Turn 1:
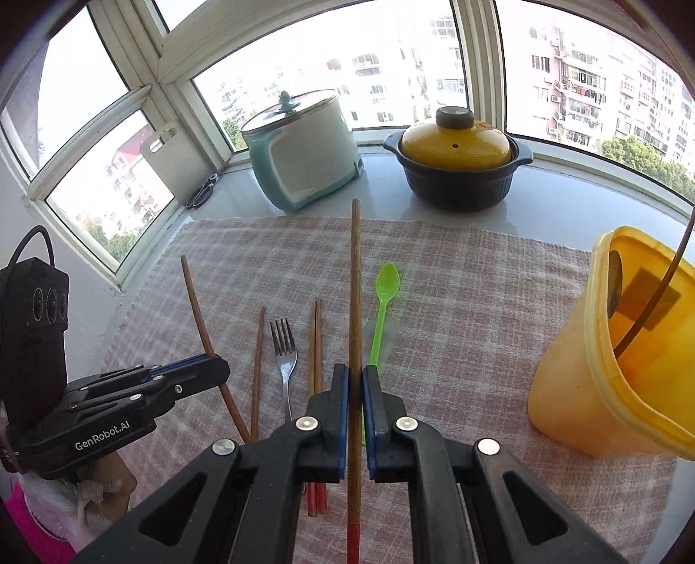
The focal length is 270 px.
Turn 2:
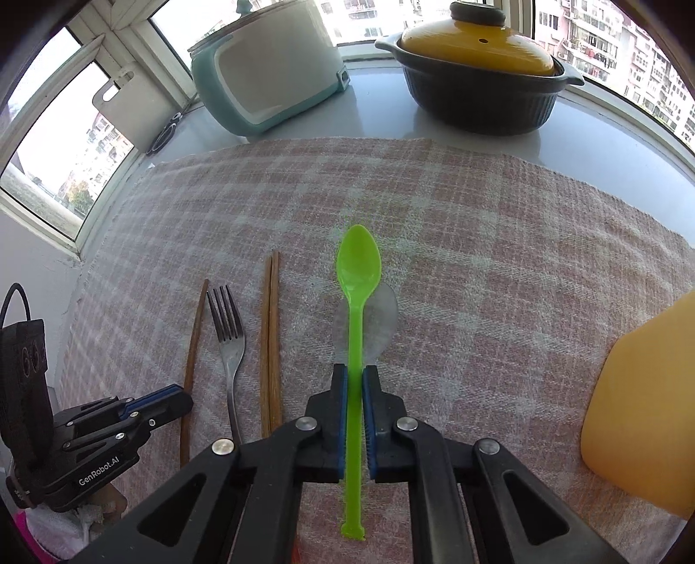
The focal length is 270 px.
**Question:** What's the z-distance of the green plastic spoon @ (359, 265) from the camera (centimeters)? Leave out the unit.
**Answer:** 13.7

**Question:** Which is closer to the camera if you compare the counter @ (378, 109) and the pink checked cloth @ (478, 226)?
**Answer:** pink checked cloth

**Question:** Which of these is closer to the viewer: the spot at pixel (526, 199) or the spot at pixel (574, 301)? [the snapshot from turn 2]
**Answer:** spot at pixel (574, 301)

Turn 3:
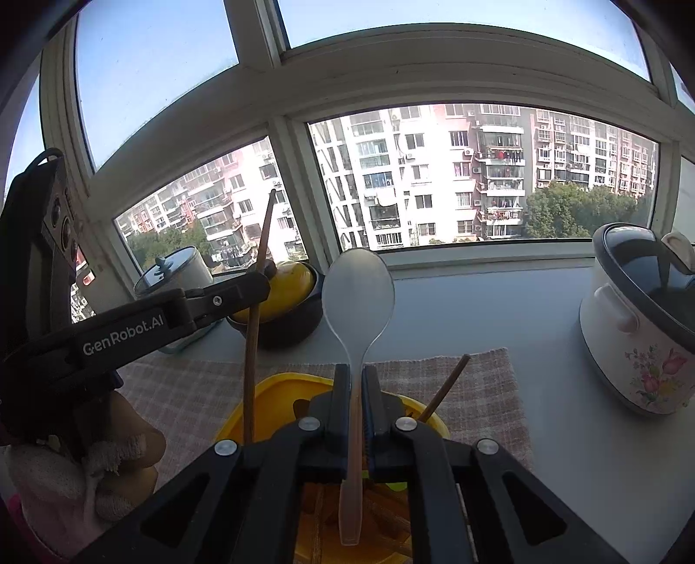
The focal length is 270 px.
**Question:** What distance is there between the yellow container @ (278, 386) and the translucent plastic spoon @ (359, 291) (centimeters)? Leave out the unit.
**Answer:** 10.4

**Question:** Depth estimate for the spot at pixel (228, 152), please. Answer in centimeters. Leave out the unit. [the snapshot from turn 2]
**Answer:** 27.2

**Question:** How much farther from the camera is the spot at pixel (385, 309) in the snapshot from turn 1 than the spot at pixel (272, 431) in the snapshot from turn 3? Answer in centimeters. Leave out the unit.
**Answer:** 6.3

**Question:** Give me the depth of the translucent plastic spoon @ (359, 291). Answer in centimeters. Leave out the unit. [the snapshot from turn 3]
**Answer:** 13.8

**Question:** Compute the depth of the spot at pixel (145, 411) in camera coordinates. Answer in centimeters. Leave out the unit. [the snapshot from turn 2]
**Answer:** 13.2

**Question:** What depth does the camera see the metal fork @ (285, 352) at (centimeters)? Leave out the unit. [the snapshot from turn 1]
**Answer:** 27.3

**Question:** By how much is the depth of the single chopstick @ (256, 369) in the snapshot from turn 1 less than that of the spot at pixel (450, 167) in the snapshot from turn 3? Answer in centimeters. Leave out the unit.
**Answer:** 13.9

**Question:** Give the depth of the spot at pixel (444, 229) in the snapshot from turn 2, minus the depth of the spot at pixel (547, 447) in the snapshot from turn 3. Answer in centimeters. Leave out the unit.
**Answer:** -3.5

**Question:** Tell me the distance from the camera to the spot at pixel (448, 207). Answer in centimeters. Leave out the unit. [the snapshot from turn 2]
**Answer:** 16.8

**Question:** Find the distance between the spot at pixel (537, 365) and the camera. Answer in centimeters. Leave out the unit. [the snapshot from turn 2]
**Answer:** 12.2

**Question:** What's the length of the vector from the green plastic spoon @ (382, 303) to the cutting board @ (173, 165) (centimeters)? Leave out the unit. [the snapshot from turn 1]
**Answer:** 67.4

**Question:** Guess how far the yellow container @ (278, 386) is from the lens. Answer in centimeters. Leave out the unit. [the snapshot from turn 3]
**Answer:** 19.0

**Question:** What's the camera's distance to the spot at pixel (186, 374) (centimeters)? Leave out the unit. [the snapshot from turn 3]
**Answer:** 41.1

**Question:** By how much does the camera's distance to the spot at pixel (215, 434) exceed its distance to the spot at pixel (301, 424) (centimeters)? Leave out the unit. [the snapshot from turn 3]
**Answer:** 22.6

